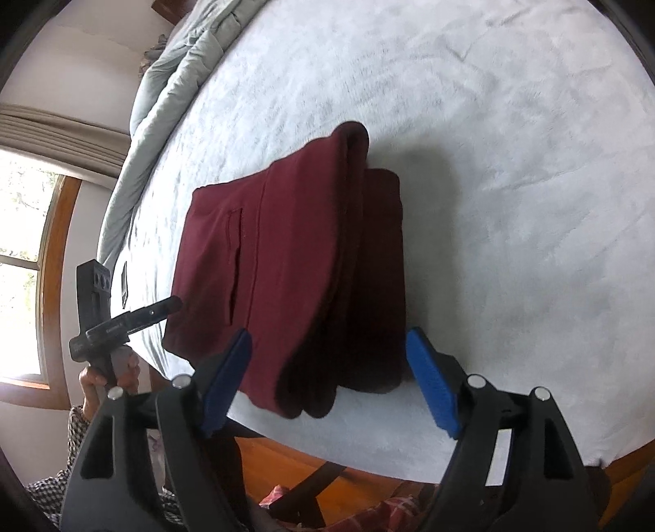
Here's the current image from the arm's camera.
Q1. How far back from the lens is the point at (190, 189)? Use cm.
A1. Estimated at 44.8 cm.

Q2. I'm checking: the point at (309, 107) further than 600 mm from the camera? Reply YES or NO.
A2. NO

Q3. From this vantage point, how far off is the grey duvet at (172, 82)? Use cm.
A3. The depth is 58.3 cm.

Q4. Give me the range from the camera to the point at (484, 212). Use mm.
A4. It's about 145 mm away.

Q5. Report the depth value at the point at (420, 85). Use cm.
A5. It's roughly 18.0 cm from the lens.

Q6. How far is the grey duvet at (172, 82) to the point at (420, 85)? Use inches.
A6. The distance is about 36.4 in.

